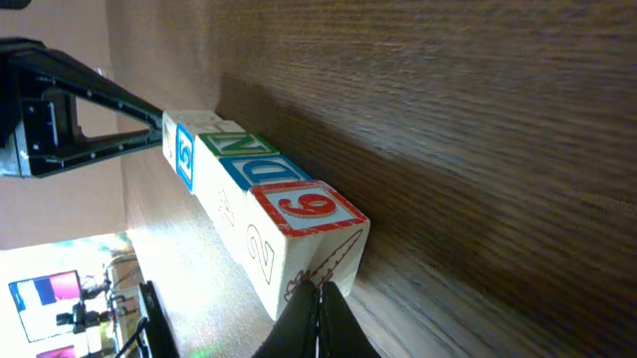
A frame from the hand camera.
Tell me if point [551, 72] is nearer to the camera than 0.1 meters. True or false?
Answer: True.
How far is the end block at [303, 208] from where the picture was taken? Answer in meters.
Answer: 0.100
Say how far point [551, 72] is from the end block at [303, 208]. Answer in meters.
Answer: 0.069
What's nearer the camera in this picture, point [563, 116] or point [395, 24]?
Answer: point [563, 116]
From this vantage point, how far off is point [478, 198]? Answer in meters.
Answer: 0.076
